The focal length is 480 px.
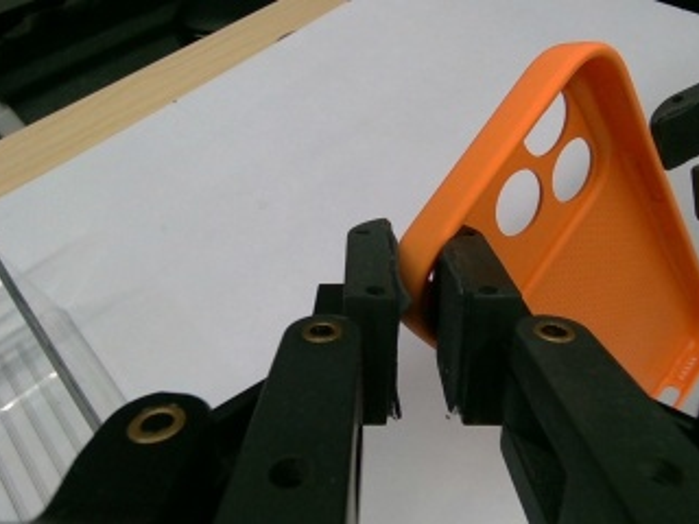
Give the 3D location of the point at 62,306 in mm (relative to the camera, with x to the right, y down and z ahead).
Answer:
(-164, 26, 283)

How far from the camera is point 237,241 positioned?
0.987 feet

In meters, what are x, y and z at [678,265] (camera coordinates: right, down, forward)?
(0.112, 0.001, 0.154)

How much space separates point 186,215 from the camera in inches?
12.48

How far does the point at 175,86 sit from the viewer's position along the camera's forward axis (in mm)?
434

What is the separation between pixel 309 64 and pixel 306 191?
5.86 inches

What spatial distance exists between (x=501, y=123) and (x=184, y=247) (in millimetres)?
244

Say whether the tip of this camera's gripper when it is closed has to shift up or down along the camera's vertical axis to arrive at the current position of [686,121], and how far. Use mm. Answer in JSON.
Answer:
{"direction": "up", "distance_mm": 48}

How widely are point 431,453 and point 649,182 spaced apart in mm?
153

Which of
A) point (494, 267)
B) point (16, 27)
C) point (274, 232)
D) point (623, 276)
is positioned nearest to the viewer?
point (494, 267)

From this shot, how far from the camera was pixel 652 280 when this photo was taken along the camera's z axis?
15.3 cm

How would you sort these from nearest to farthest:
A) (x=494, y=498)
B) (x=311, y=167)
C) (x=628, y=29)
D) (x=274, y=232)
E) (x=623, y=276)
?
(x=623, y=276) < (x=494, y=498) < (x=274, y=232) < (x=311, y=167) < (x=628, y=29)

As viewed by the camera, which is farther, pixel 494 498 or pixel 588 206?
pixel 494 498

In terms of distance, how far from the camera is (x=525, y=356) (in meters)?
0.07

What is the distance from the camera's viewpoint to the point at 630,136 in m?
0.11

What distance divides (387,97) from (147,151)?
0.19 m

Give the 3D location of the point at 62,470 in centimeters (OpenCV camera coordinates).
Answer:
(-13.2, 9.7, 22.7)

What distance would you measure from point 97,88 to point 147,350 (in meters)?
1.50

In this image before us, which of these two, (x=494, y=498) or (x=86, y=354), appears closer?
(x=494, y=498)

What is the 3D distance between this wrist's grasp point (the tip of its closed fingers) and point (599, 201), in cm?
5.3

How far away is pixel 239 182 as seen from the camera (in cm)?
33.1

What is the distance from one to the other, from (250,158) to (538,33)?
0.931ft

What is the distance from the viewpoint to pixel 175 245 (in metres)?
0.30

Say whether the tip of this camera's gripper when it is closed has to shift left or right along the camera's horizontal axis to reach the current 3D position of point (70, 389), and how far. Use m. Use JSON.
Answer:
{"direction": "left", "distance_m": 0.115}

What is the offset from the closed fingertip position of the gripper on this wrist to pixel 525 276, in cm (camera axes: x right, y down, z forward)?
(3.0, 0.2, 1.5)

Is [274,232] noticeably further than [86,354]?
Yes

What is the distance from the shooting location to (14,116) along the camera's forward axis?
1.40 meters
